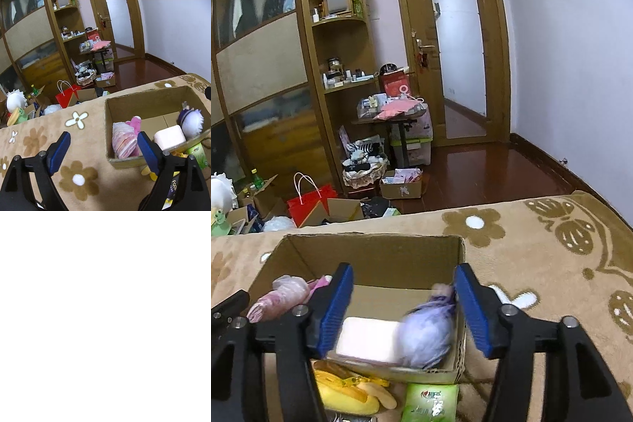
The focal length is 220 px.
Seen from the camera, pixel <263, 177> lies at a depth of 1.28 meters.
Along the camera's viewing axis, pixel <560, 119> is 1.24 meters out.
Of the two, pixel <330, 226> and pixel <423, 239>, the farther is pixel <330, 226>.
Looking through the camera, pixel <443, 35> is about 1.39 meters away.
Judging by eye, pixel <487, 349> is 0.06 meters from the camera.
The distance of pixel <330, 226> from pixel <567, 156> is about 1.55 meters.
The distance from the camera to pixel <567, 156> comes out to 1.28 meters.
Going straight from pixel <487, 349> to pixel <423, 239> covers 0.18 meters.
